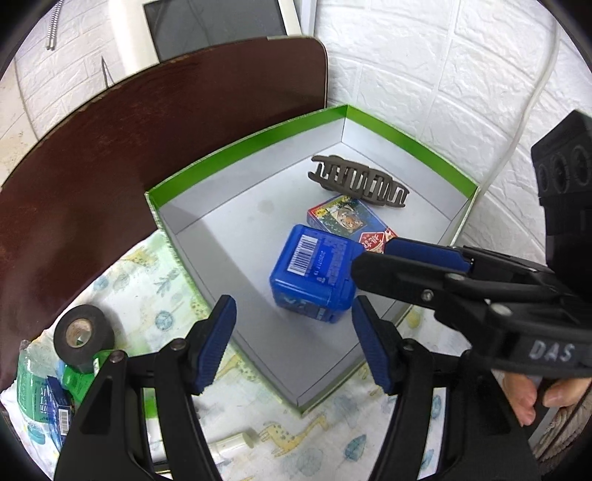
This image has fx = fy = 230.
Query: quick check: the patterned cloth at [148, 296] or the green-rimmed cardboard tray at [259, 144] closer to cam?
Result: patterned cloth
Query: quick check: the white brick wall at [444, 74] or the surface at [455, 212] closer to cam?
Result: white brick wall at [444, 74]
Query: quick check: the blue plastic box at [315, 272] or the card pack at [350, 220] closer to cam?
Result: blue plastic box
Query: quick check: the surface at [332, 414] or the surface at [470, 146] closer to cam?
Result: surface at [332, 414]
